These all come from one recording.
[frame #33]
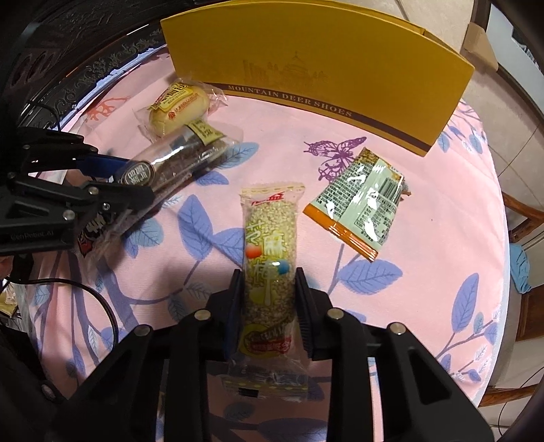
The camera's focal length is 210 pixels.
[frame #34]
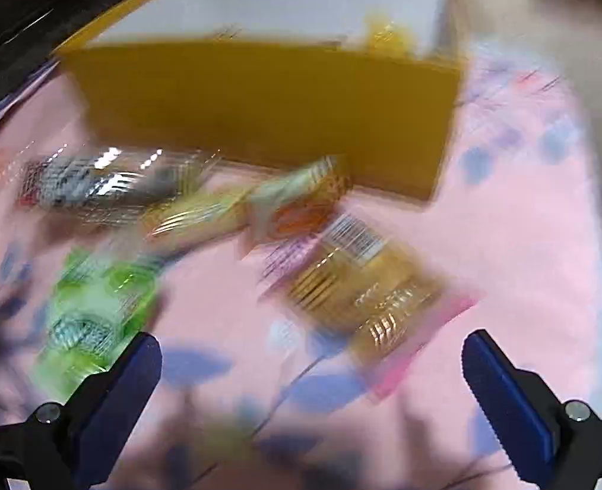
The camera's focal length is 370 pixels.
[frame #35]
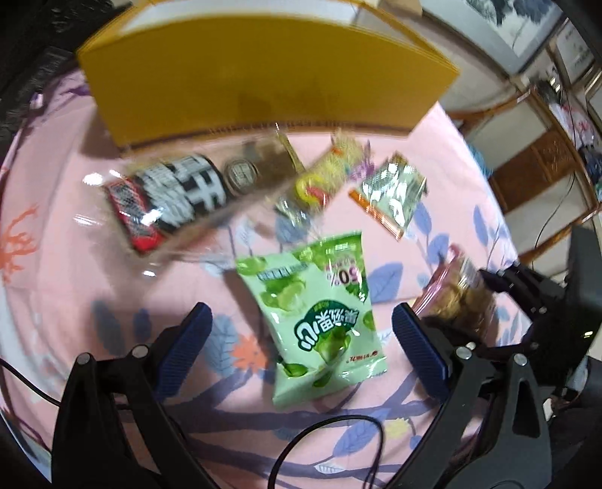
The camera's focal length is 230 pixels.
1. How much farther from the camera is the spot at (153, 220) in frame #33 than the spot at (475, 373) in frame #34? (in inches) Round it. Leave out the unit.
2
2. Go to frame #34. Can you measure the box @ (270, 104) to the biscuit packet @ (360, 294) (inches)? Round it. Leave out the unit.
5
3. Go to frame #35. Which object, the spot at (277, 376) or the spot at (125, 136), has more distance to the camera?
spot at (125, 136)
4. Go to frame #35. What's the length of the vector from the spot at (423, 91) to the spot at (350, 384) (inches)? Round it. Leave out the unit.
11
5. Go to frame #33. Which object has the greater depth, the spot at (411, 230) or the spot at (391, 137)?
spot at (391, 137)
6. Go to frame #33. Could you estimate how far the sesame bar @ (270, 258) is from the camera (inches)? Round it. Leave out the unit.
4
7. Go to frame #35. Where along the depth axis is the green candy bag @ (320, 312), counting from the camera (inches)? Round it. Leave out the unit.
5
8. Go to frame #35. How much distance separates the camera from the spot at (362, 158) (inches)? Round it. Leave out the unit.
8
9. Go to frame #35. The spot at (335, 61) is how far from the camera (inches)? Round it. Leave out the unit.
5
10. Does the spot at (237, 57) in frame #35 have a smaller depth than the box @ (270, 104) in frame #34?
yes
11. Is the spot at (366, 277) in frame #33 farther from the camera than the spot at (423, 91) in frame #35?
no
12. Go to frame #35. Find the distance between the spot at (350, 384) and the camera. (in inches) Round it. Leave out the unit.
5
